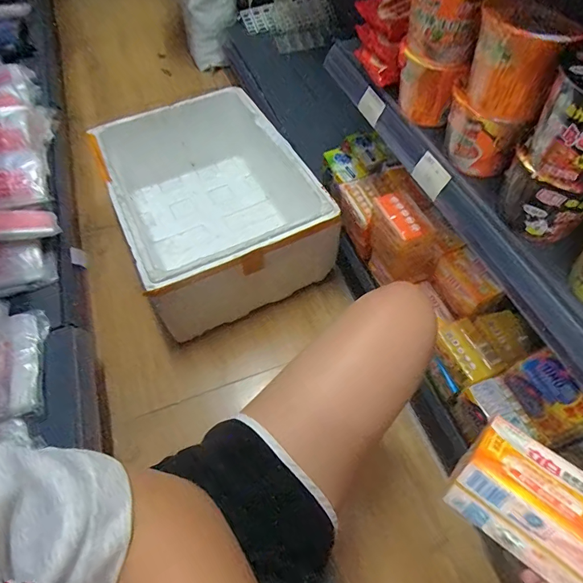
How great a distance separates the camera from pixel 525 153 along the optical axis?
0.49m

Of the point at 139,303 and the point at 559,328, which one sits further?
the point at 139,303

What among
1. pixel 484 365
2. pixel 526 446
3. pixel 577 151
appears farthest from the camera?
pixel 484 365

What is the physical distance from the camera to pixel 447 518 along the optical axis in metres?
0.79

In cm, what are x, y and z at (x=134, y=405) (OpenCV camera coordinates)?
(-35.4, 25.8, 92.1)

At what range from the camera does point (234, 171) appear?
4.131ft

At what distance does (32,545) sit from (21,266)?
87.8cm

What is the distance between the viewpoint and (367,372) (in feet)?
1.53

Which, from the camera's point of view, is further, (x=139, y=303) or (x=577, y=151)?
(x=139, y=303)

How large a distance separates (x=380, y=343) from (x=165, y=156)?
1.11 metres

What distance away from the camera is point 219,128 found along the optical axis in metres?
1.35

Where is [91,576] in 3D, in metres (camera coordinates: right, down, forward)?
(-0.100, 0.143, 0.206)

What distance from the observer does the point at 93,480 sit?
0.748 feet

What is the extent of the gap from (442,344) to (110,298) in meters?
0.81

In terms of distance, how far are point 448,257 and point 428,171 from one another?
8.33 inches

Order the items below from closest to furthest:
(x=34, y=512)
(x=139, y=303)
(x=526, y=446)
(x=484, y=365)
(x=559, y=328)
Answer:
(x=34, y=512) < (x=526, y=446) < (x=559, y=328) < (x=484, y=365) < (x=139, y=303)

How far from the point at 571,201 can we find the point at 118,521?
0.55 m

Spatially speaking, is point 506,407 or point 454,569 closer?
point 506,407

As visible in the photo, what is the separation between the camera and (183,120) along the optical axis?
1.23 meters

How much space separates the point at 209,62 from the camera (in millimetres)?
1814

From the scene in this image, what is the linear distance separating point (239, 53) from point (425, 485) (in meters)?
1.78

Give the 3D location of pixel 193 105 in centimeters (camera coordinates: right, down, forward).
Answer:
(-28.5, -54.4, 119.1)

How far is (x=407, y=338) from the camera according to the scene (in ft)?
1.59
